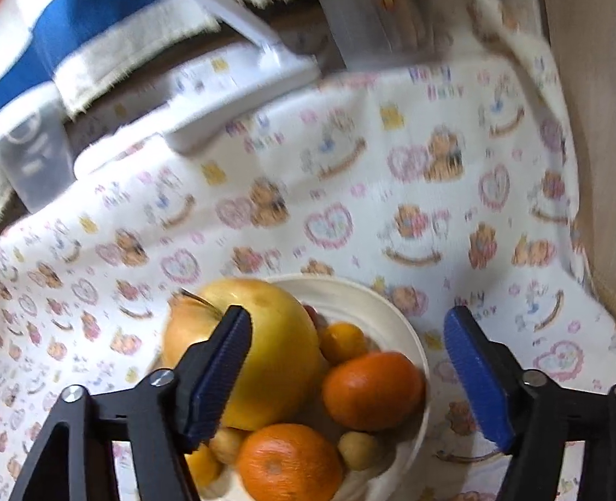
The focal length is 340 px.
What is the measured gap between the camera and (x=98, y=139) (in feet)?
1.067

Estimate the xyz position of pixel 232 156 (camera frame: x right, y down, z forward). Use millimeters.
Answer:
(-54, -65, 227)

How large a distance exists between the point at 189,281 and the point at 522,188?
0.289m

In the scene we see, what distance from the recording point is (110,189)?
0.781ft

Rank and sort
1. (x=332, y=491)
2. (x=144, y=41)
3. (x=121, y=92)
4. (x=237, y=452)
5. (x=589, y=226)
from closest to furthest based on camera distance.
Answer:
(x=332, y=491)
(x=237, y=452)
(x=589, y=226)
(x=144, y=41)
(x=121, y=92)

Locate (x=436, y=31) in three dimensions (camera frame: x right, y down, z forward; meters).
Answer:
(0.109, -0.193, 0.234)

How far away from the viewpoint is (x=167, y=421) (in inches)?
2.58

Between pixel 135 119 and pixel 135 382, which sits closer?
pixel 135 382

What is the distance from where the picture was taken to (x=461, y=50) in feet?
0.711

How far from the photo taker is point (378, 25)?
0.631 feet

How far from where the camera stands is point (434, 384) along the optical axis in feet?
0.640

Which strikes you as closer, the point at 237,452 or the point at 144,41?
the point at 237,452

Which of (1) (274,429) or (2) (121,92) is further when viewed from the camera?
(2) (121,92)

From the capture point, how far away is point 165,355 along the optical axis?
176mm

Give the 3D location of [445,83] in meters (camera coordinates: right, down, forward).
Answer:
(0.093, -0.115, 0.197)

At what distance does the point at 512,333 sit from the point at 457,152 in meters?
0.139

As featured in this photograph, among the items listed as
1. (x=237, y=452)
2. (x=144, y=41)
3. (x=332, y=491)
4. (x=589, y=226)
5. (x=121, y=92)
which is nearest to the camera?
(x=332, y=491)

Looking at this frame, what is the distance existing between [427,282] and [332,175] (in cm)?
10.3

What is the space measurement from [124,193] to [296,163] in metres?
0.142

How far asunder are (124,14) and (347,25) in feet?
0.688

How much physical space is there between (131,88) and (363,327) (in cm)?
33.6

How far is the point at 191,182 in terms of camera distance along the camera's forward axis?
0.774 feet

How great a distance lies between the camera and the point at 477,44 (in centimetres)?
21.9
